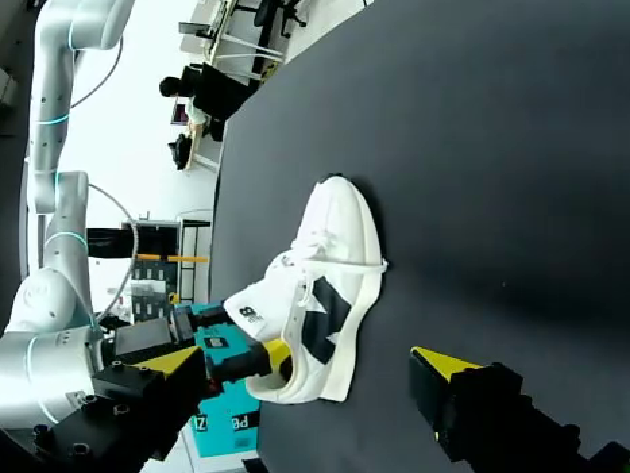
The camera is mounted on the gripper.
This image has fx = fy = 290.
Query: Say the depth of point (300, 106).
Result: Its depth is about 510 millimeters.
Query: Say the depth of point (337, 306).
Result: Its depth is about 291 millimeters.
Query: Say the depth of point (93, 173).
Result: Its depth is about 2418 millimeters.
